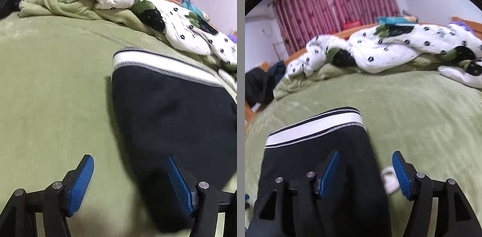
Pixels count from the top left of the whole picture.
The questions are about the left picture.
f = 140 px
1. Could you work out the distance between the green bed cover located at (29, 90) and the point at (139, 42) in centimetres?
About 42 cm
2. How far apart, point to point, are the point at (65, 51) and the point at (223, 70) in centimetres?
About 81 cm
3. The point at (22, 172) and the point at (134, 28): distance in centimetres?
About 69 cm
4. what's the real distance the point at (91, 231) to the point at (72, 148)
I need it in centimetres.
About 10 cm
